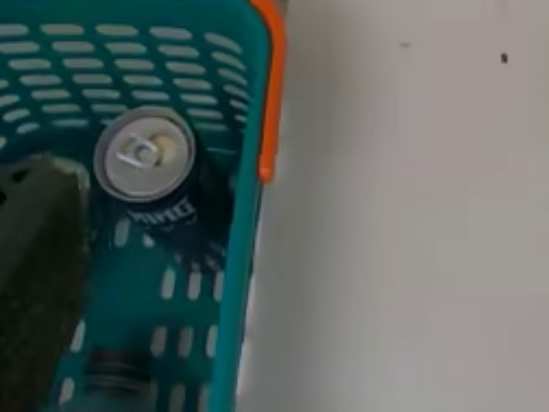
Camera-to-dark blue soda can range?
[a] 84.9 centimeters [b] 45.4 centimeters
[b] 45.4 centimeters
